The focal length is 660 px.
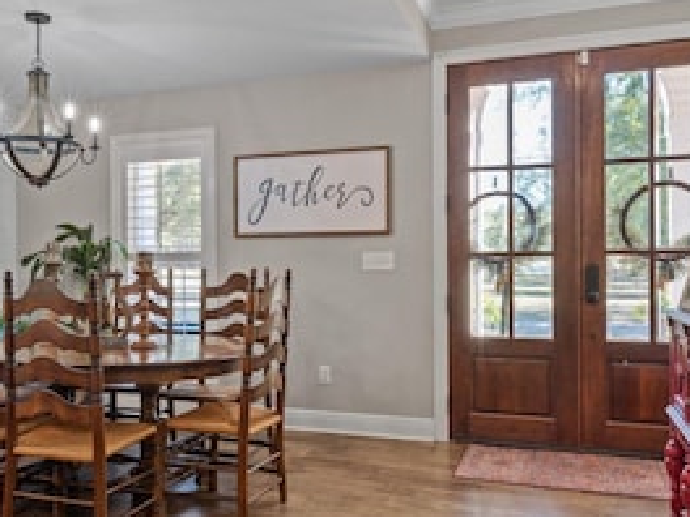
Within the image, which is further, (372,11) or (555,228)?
(555,228)

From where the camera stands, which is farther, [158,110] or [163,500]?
[158,110]

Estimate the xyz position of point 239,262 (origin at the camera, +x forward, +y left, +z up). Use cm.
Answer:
(480, 79, -3)

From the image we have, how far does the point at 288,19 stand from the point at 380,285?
181cm

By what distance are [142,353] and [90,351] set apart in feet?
1.79

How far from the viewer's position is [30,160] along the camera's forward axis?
127 inches

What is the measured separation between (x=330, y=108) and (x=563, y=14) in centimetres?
155

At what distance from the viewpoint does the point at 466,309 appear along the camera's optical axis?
4258 millimetres

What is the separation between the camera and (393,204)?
4.40 metres

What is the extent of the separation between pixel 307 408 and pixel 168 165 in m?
2.10

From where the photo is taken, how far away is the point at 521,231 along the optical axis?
13.6ft

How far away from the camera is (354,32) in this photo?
375cm

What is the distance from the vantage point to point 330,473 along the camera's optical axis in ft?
11.9

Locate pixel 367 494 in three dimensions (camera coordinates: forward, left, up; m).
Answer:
(3.32, -0.09, -1.17)

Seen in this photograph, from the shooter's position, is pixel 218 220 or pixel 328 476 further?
pixel 218 220

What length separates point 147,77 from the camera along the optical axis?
4577mm

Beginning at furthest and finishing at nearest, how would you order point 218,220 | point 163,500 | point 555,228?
point 218,220
point 555,228
point 163,500

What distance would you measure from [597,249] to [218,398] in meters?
2.35

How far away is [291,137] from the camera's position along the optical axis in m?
4.65

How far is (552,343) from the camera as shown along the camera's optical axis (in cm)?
409

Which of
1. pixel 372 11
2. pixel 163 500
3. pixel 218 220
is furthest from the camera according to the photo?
pixel 218 220

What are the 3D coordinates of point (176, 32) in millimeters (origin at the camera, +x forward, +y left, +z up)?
(3710, 975, 1288)

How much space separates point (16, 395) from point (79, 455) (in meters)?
0.39
